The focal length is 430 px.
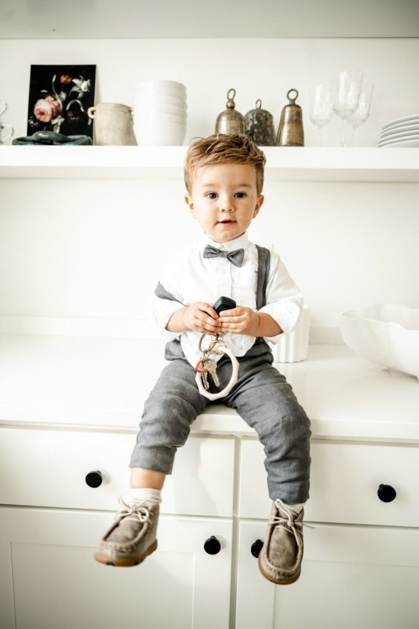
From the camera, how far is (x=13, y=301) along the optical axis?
1436 millimetres

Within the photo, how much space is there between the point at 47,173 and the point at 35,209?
0.15 metres

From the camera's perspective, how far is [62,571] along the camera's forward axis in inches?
34.9

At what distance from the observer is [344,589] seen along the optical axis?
0.86m

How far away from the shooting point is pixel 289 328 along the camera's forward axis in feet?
2.84

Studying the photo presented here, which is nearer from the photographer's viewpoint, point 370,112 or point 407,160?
point 407,160

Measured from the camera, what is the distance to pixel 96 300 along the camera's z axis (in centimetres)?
142

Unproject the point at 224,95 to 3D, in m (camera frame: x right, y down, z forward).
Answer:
(0.04, -0.66, 1.28)

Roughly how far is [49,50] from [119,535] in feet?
4.47

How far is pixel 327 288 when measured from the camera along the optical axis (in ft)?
4.48

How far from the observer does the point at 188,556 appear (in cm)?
86

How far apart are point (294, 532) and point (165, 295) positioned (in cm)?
52

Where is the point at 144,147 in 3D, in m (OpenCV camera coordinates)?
(-0.17, -0.43, 1.08)

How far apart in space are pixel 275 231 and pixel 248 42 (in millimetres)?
558

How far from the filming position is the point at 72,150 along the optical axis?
110 centimetres

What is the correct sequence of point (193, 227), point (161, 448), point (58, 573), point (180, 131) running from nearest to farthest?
point (161, 448) → point (58, 573) → point (180, 131) → point (193, 227)

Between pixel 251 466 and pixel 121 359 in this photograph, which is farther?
pixel 121 359

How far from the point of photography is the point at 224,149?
32.4 inches

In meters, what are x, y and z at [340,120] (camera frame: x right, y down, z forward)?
(0.39, -0.58, 1.27)

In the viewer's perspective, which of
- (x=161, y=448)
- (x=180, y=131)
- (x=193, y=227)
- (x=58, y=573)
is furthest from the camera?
(x=193, y=227)

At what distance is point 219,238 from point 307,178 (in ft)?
1.69

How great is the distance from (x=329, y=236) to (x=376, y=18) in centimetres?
58
